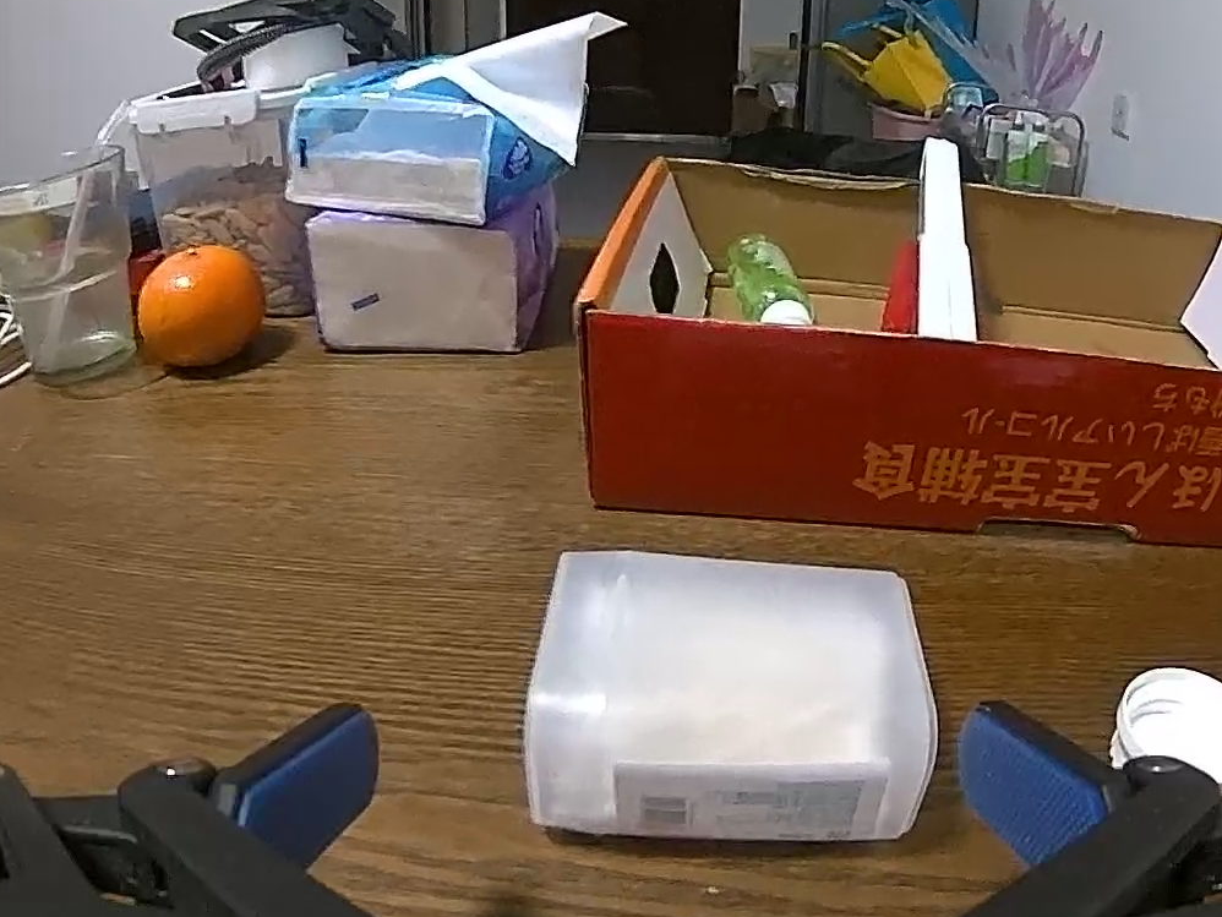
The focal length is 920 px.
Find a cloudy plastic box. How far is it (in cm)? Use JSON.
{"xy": [726, 698], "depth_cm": 17.6}
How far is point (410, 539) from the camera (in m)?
0.285
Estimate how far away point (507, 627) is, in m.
0.252
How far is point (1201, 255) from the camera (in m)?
0.440
